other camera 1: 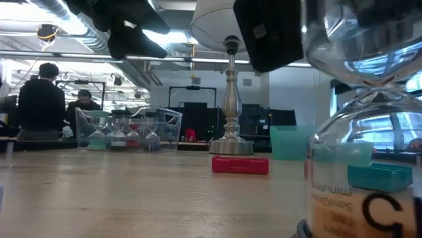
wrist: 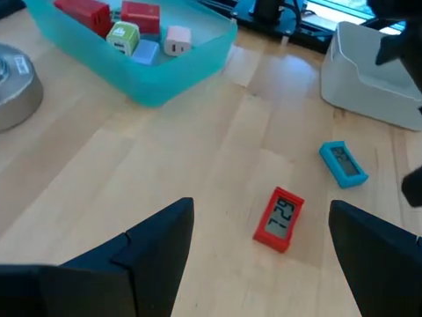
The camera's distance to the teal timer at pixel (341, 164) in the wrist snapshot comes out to 36 cm.
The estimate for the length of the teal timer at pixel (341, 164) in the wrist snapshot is 7 cm.
